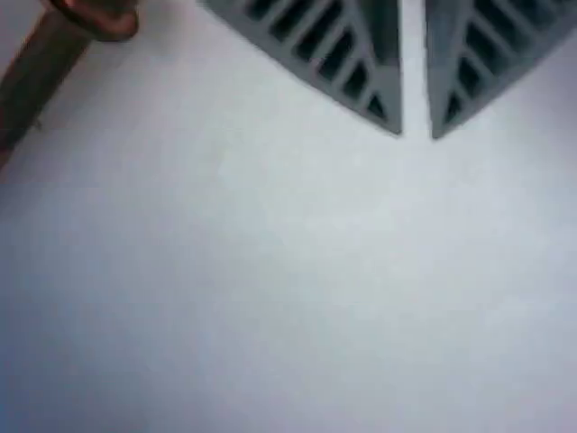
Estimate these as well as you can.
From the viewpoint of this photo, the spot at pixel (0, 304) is 171mm away.
